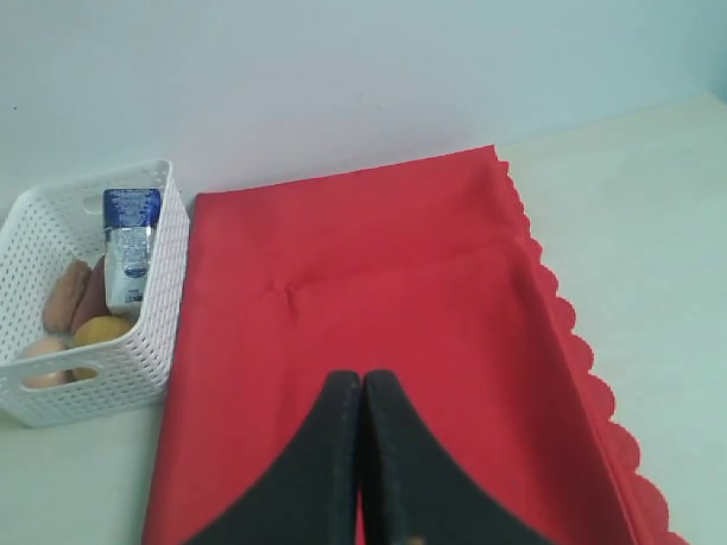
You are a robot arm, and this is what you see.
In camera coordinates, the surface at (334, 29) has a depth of 48.6 cm.
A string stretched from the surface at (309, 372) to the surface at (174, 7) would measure 30.3 cm.
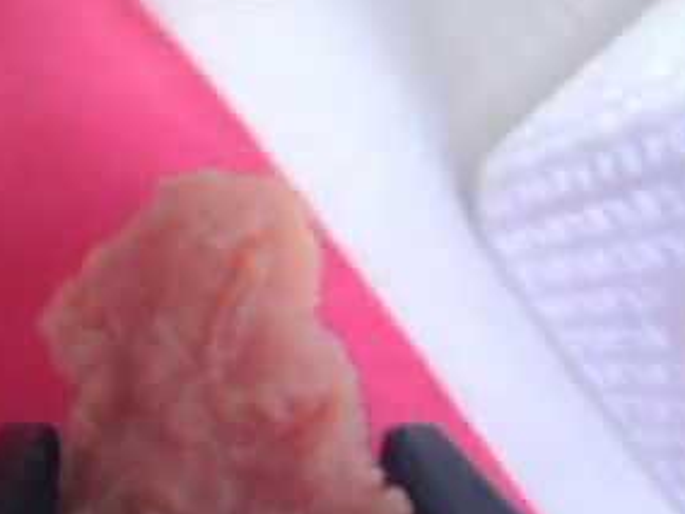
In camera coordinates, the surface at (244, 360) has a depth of 10.3 cm.
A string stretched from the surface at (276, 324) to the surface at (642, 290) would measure 13.4 cm.
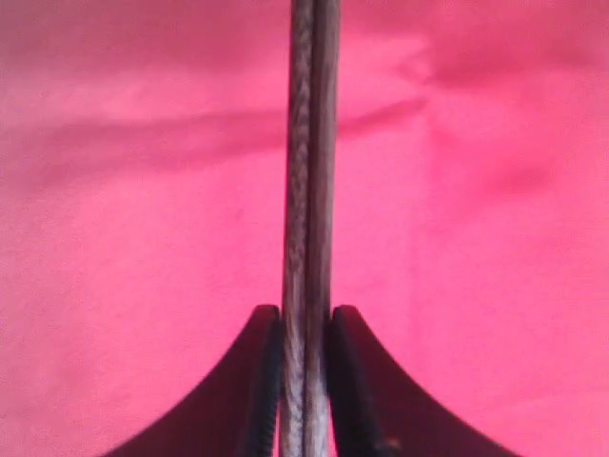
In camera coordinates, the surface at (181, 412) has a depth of 7.2 cm.
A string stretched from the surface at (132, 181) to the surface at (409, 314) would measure 13.0 cm.
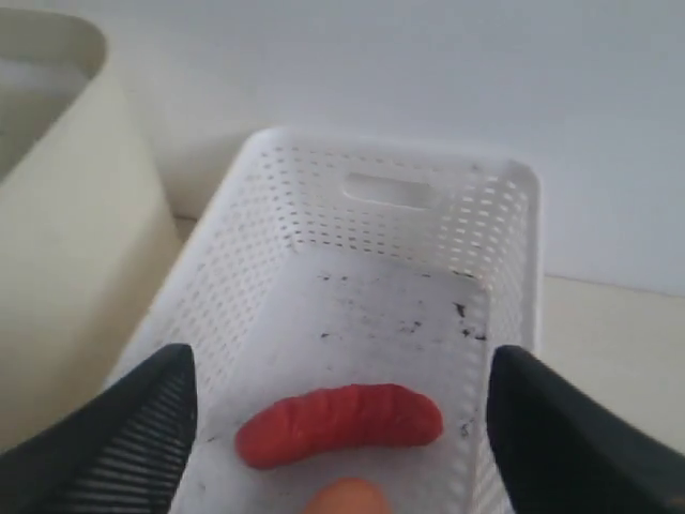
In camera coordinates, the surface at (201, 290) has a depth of 23.6 cm.
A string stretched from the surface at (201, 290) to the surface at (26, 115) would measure 17.1 cm.
